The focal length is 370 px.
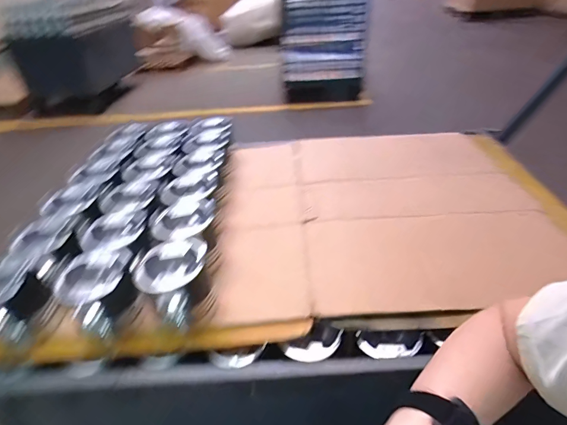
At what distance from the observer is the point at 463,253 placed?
2.356 ft

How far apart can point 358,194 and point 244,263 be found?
1.008 ft

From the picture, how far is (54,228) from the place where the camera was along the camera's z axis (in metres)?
0.647

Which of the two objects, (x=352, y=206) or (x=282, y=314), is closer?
(x=282, y=314)

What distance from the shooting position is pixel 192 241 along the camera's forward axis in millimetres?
572

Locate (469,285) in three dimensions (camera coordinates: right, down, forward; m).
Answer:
(0.338, 0.132, 0.681)

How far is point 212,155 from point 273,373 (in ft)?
1.665

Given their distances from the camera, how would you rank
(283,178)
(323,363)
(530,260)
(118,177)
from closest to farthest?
1. (323,363)
2. (530,260)
3. (118,177)
4. (283,178)

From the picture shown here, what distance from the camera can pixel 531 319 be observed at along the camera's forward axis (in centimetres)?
30.6

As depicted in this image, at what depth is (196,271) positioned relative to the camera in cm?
53.3

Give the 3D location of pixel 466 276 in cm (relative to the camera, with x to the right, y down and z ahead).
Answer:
(33.6, 11.9, 68.9)

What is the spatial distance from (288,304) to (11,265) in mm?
425

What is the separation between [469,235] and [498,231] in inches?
2.27

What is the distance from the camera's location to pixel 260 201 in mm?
831

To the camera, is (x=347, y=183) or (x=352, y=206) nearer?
(x=352, y=206)

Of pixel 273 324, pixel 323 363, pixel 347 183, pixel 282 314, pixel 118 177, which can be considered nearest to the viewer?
pixel 323 363

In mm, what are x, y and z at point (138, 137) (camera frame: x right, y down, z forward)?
(-365, -188, 939)

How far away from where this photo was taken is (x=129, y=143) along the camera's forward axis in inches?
36.28

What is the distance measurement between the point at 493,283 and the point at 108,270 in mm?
652

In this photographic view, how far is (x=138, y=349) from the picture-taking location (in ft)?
1.794

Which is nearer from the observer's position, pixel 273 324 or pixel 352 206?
pixel 273 324

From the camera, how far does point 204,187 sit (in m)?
0.748

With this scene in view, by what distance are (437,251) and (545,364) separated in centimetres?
45.3
